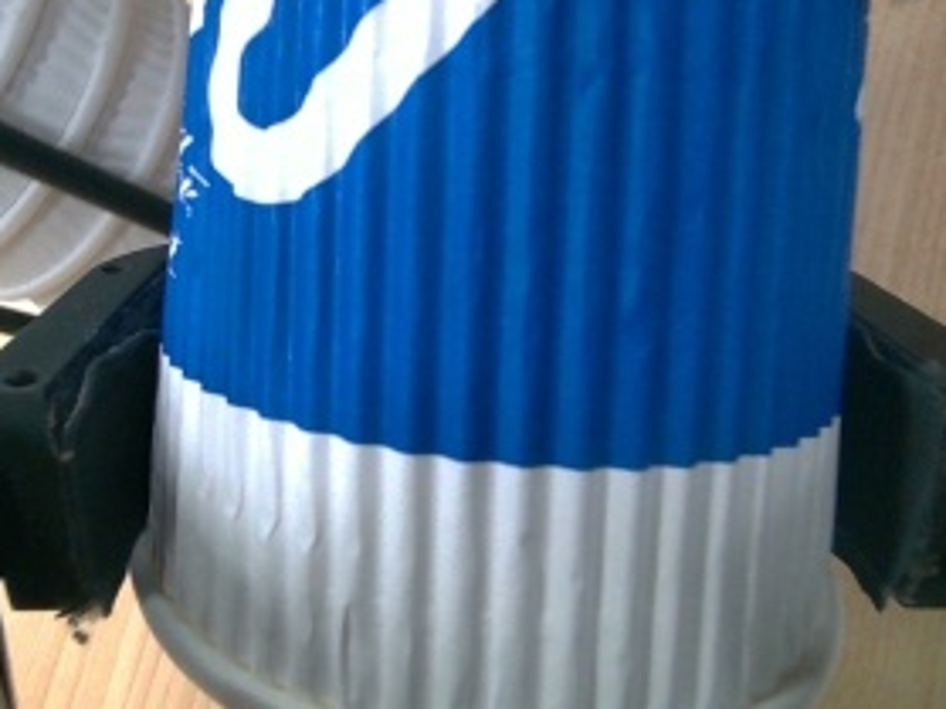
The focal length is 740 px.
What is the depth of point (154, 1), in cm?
14.6
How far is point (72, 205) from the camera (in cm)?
13.5
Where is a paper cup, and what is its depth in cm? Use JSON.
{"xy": [517, 235], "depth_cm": 4.9}
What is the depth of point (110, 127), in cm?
13.4
